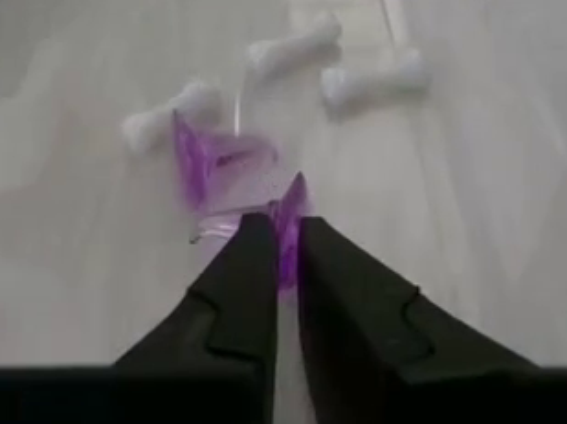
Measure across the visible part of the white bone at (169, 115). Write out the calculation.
Real size ≈ 2.5 cm
Opposite edges: (125, 139), (217, 90)
Size in the image = √((217 - 125)² + (139 - 90)²) = 104 px
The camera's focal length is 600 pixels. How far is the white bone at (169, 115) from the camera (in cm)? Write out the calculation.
Depth = focal length × real size / size in the image = 600 × 2.5 / 104 = 14.4 cm
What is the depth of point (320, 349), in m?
0.083
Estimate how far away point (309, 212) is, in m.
0.122
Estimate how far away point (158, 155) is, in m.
0.139
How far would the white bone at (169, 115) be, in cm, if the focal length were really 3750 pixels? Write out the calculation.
Depth = focal length × real size / size in the image = 3750 × 2.5 / 104 = 90.1 cm
